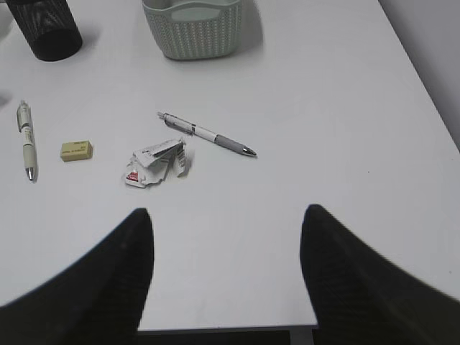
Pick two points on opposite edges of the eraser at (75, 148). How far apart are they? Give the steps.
Actual size ≈ 2.2 cm
Opposite edges: (75, 141), (77, 159)
Apparent size = sqrt((77 - 75)^2 + (159 - 141)^2) = 18 px
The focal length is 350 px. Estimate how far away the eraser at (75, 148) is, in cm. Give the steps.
Depth = focal length * actual size / apparent size = 350 * 2.2 / 18 = 42.8 cm
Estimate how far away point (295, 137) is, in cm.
43.8
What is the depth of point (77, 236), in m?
0.370
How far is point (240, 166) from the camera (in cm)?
41.5
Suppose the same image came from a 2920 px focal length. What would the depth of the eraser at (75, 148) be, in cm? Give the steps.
Depth = focal length * actual size / apparent size = 2920 * 2.2 / 18 = 356.9 cm
